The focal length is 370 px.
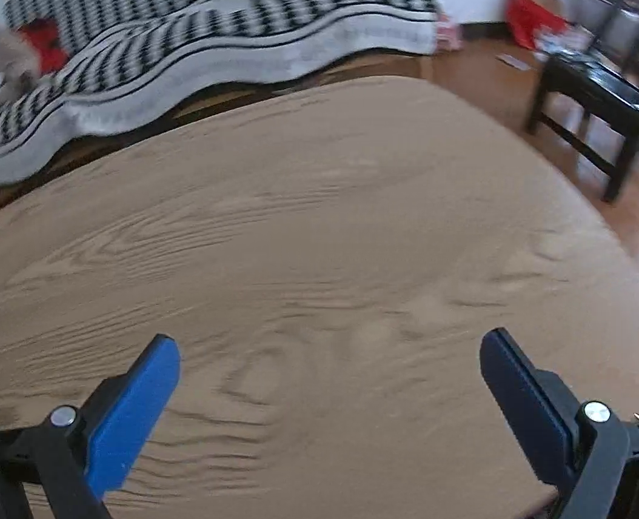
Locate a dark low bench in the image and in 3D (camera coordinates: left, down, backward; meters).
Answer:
(603, 109), at (-0.793, -0.404, -0.748)

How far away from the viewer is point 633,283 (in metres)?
0.22

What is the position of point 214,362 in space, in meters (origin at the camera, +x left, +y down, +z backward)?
(0.072, 0.072, -0.245)

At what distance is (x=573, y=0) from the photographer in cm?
149.3

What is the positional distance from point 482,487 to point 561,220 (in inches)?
9.01

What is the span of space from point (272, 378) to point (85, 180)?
1.330ft

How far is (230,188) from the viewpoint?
36.4cm

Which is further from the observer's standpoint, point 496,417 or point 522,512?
point 496,417

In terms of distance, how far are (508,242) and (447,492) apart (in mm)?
193

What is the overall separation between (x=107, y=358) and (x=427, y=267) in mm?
261

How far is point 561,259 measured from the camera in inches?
9.86

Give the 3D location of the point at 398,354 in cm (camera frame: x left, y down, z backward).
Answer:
(-5.0, 6.1, -22.9)

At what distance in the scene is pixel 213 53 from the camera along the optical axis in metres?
0.79

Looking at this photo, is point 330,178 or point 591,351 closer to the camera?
point 591,351

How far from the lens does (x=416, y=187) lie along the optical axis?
325 millimetres

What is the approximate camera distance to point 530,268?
0.25 metres

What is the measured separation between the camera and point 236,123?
451 millimetres

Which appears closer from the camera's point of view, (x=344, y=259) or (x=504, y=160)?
(x=344, y=259)
